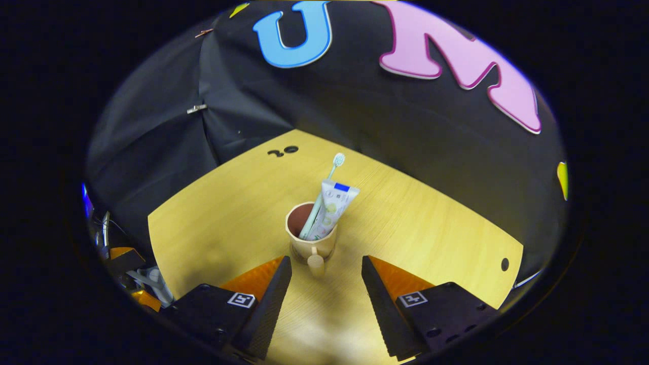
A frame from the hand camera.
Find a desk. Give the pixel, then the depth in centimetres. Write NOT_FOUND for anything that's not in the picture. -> column 431, row 228, 32 centimetres
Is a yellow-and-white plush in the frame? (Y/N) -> N.
